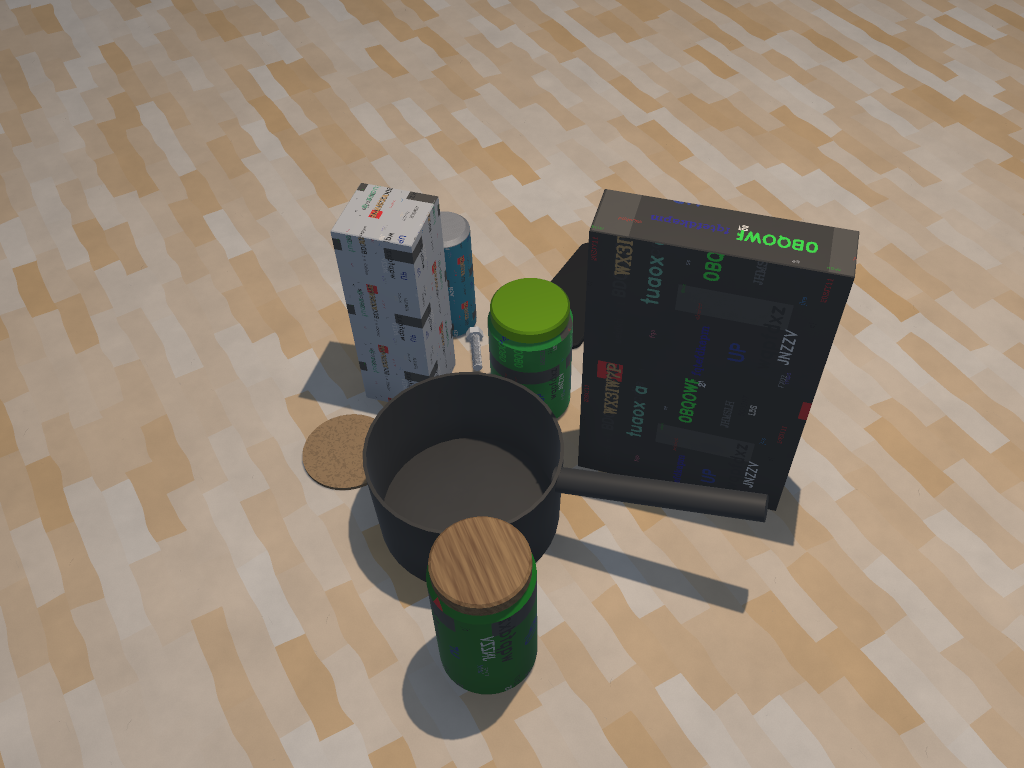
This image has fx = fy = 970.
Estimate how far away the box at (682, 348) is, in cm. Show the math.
True size ≈ 18.4 cm
Edges: (584, 332), (822, 371)
Size in the image = √((822 − 584)² + (371 − 332)²) = 241 px
Depth = focal length × true size ÷ size in the image = 970 × 18.4 ÷ 241 = 74.1 cm
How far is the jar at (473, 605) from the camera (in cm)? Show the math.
True size ≈ 7.6 cm
Edges: (430, 605), (536, 605)
Size in the image = 536 − 430 = 106 px
Depth = focal length × true size ÷ size in the image = 970 × 7.6 ÷ 106 = 69.5 cm
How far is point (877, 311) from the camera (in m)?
1.039
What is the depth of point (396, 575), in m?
0.847
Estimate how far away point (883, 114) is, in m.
1.268
